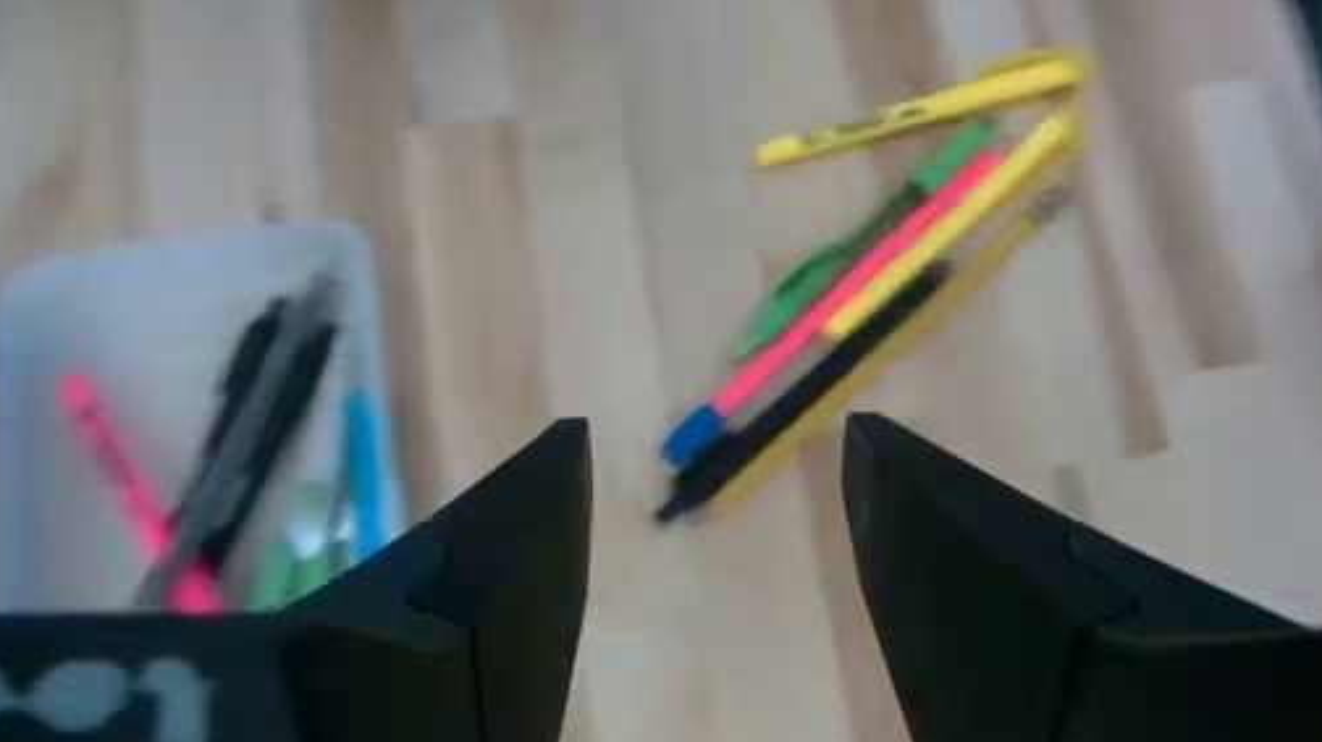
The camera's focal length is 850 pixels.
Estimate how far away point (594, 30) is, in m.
0.35
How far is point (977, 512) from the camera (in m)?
0.08
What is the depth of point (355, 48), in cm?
35.3
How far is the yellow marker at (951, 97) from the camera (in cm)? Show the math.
Actual span ≈ 13.8 cm
Endpoints: (756, 151), (1085, 61)
Apparent span = √((1085 - 756)² + (151 - 61)²) = 341 px
Depth = focal length · actual span / apparent span = 850 · 13.8 / 341 = 34.4 cm
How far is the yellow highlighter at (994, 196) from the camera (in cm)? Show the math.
Actual span ≈ 12.9 cm
Endpoints: (842, 337), (1079, 118)
Apparent span = √((1079 - 842)² + (337 - 118)²) = 323 px
Depth = focal length · actual span / apparent span = 850 · 12.9 / 323 = 33.9 cm
